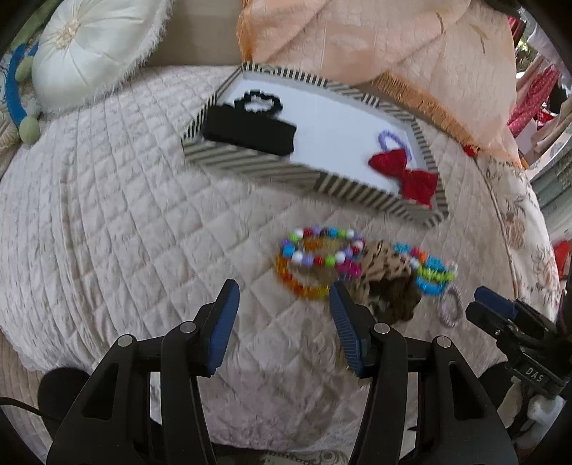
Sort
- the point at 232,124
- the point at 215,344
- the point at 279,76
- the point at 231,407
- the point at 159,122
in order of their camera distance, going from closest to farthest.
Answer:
the point at 215,344 → the point at 231,407 → the point at 232,124 → the point at 159,122 → the point at 279,76

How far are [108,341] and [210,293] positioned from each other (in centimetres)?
11.0

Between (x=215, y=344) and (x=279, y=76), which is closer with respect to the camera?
(x=215, y=344)

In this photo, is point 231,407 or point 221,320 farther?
point 231,407

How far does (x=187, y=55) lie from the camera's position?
35.0cm

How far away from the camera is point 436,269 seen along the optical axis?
0.210 m

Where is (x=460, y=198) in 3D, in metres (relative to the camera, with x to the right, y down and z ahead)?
(0.327, -0.067, 0.307)

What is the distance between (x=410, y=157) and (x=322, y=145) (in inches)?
6.43

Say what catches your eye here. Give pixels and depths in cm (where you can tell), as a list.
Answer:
- striped tray (250, 164): 21.3 cm
- blue-green bracelet (432, 275)
- black band (250, 132)
- multicoloured bead bracelet (322, 246)
- peach fringed throw (393, 43)
- round white cushion (93, 47)

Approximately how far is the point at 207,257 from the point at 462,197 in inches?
17.04

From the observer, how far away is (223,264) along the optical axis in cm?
18.4

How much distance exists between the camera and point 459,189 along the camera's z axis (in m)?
0.319

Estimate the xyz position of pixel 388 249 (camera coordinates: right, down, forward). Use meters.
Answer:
(0.096, 0.013, 0.186)

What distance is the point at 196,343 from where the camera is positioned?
0.228 feet

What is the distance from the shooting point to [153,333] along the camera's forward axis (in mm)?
145

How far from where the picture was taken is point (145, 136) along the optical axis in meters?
0.234

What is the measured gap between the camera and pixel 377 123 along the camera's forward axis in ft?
1.082
